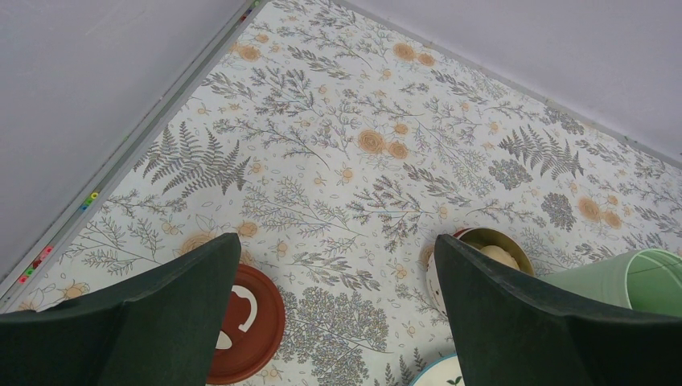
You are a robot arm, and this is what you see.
Input: What's the range from the camera to the spot at x=320, y=38 (inches)? Just the number.
Output: 21.7
Input: The spot at x=111, y=245 and the spot at x=263, y=163: which one is nearer to the camera?
Output: spot at x=111, y=245
Input: Is the spot at x=236, y=357 or the spot at x=566, y=364 the nearer one?
Output: spot at x=566, y=364
Input: 6 in: is the spot at x=142, y=253 farther than that from the camera?
Output: Yes
Input: Estimate how far from the lens the spot at x=19, y=303 is. (in inches) Just the number.
Output: 12.9
